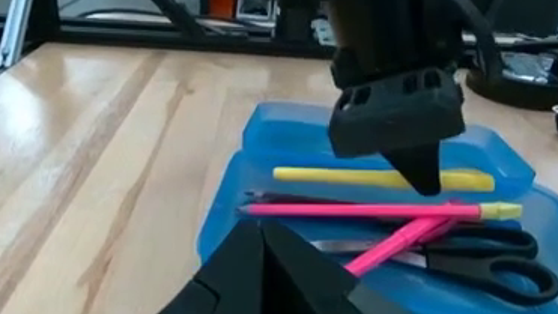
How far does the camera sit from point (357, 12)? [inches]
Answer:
9.9
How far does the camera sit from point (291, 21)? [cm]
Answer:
66.6
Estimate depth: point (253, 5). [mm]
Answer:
2057
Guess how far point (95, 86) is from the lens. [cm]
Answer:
52.4
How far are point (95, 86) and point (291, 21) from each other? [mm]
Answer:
282
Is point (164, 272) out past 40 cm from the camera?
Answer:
No
